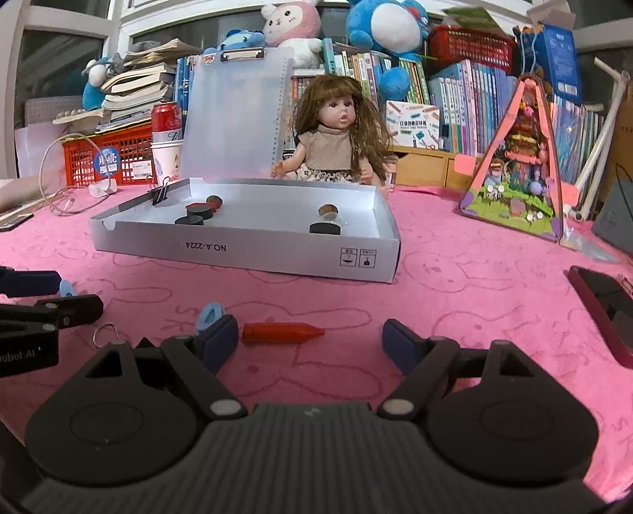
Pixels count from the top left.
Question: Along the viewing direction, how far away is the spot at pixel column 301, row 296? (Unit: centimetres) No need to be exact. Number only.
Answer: 21

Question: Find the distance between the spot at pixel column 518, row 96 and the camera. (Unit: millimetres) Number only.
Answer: 313

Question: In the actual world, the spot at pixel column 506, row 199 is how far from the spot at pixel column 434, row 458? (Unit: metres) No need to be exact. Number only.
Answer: 0.47

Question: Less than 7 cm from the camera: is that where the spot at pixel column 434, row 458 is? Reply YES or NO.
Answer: YES

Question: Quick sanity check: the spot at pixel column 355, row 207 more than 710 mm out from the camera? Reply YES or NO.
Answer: NO

